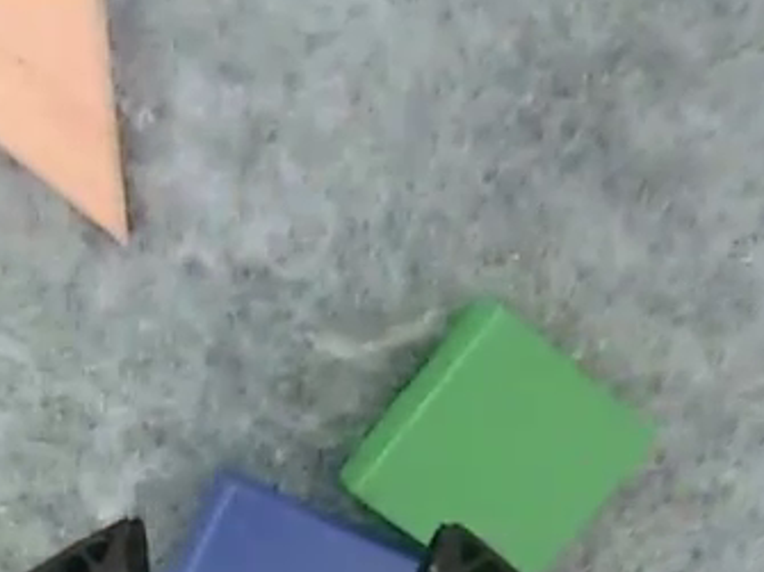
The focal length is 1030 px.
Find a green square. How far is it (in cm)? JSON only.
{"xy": [500, 436], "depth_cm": 15.5}
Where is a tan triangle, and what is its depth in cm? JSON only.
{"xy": [19, 71], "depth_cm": 13.2}
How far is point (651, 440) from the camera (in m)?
0.161
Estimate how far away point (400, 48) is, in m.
0.149
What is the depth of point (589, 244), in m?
0.162
